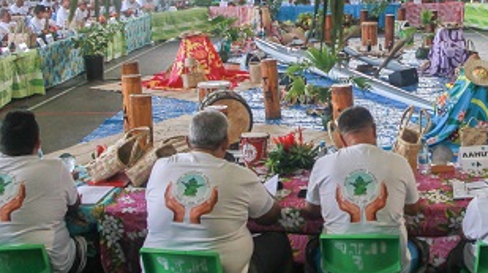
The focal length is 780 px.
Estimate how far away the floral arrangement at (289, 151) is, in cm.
421.1
